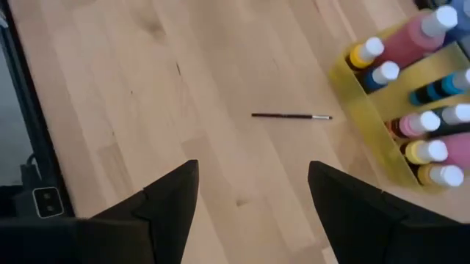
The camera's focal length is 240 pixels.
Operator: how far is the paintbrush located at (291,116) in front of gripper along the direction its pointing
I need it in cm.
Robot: 29.7 cm
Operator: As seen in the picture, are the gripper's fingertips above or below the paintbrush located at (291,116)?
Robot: below
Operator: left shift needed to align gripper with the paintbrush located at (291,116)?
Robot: no
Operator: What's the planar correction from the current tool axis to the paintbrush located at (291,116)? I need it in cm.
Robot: 8.8 cm to the right; 6.5 cm down
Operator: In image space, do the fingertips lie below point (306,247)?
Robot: no
